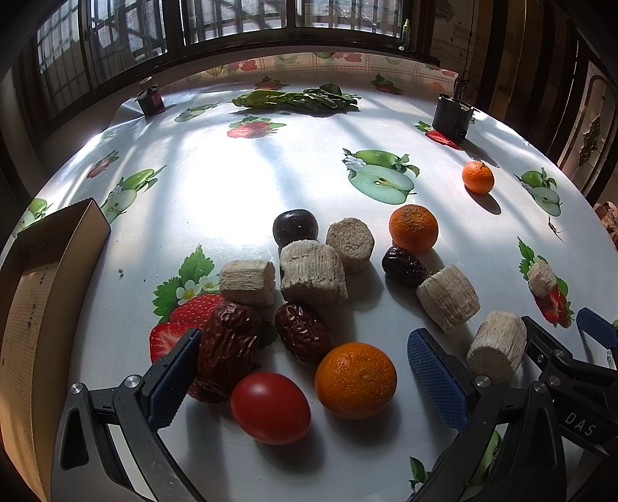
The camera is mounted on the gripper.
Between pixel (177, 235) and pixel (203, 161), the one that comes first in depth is pixel (177, 235).
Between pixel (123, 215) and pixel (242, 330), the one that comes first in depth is pixel (242, 330).
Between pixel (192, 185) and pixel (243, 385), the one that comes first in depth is pixel (243, 385).
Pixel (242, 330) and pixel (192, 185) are 16cm apart.
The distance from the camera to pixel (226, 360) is 9cm.
